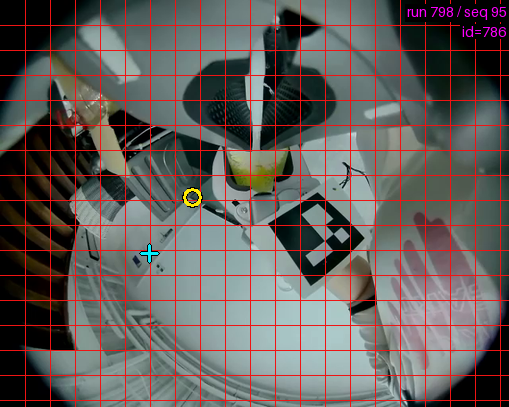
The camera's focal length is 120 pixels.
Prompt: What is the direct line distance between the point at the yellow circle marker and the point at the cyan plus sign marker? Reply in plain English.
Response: Estimated: 146 centimeters.

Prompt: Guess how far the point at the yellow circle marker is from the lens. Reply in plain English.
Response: Roughly 253 centimeters.

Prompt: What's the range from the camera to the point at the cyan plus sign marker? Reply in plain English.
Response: The camera is 178 centimeters from the point at the cyan plus sign marker.

